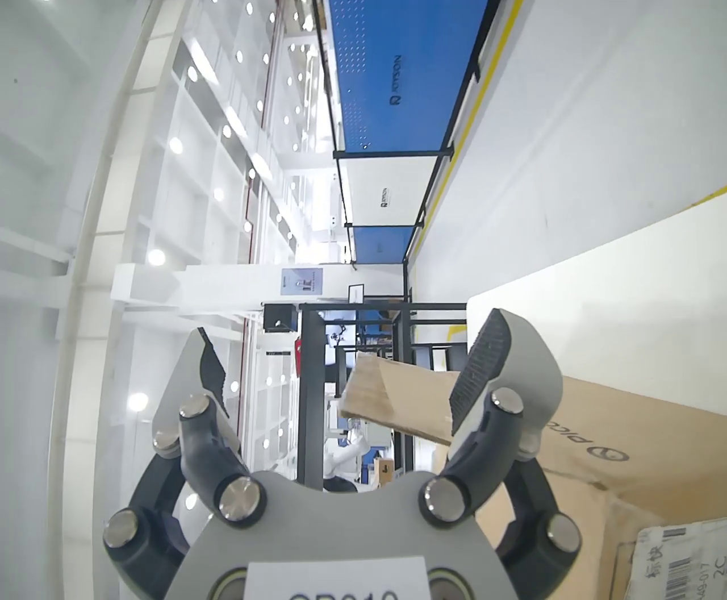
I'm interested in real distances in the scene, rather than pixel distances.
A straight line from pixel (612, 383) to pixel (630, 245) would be 14.7 cm long.
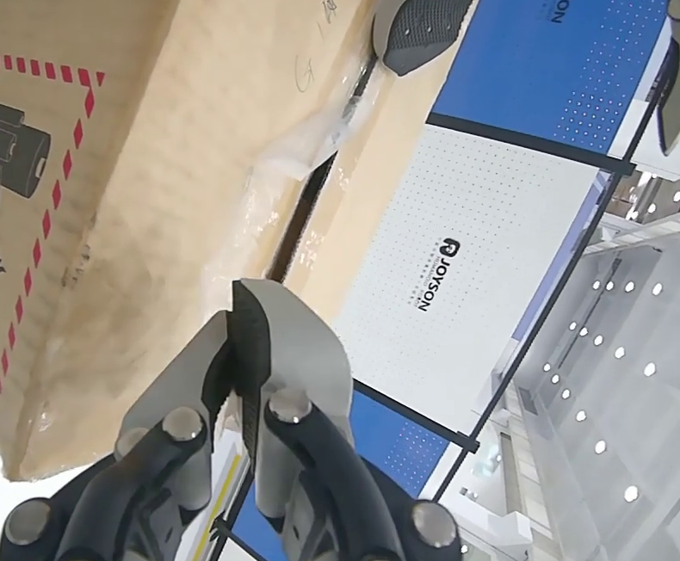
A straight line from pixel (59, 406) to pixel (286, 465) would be 7.6 cm long.
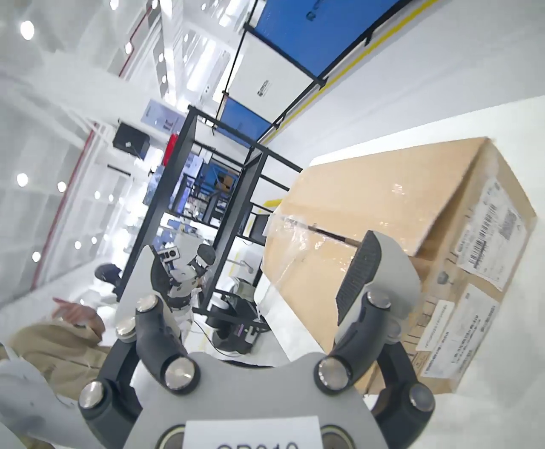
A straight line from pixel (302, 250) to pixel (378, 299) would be 26.2 cm long.
